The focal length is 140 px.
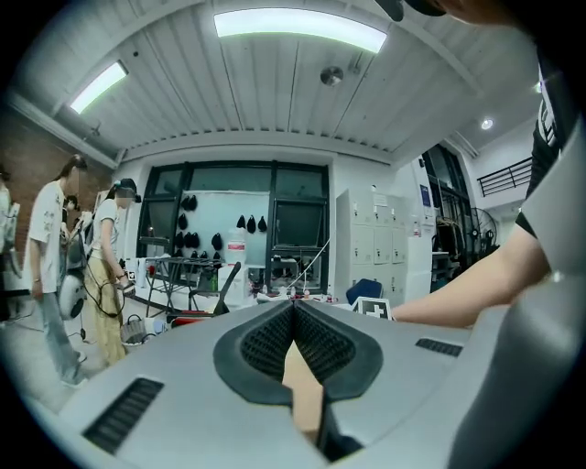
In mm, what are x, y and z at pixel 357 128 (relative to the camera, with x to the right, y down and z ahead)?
(1143, -1912, 2036)

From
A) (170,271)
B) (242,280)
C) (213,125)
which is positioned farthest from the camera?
(170,271)

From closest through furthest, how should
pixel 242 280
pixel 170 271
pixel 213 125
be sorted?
pixel 242 280, pixel 213 125, pixel 170 271

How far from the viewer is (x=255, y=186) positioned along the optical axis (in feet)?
8.88

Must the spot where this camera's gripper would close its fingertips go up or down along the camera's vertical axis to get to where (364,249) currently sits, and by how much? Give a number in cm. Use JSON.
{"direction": "down", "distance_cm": 16.7}

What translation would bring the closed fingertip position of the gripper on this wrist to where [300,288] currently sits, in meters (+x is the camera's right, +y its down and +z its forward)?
(0.106, 0.948, 2.333)

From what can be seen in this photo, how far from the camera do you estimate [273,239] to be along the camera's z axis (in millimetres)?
2527

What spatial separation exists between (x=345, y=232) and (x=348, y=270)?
549mm

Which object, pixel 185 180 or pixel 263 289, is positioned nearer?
pixel 263 289

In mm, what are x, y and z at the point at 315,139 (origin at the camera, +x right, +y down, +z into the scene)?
(400, -1811, 2351)

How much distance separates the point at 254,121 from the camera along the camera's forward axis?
78.23 inches

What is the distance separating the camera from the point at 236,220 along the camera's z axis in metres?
2.53

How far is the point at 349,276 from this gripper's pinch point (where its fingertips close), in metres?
1.87

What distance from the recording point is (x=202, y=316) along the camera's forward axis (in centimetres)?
88.7

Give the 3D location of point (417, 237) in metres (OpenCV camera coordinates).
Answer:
(2.086, 0.068, 1.889)

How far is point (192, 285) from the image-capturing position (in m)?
2.14

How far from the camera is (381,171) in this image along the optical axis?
256.5 cm

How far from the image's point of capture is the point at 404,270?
182.3 centimetres

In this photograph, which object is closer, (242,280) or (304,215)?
(242,280)

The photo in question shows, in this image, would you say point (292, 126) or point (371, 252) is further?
point (292, 126)

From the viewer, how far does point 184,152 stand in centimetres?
216.6

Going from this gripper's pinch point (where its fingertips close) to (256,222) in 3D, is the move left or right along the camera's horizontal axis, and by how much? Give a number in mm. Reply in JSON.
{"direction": "left", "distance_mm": 719}

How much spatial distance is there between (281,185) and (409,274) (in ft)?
9.38

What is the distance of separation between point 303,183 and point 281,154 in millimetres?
742

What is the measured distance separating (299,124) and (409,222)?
253.5cm

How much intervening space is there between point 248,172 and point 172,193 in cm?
180.3

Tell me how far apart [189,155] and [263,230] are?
7.465ft
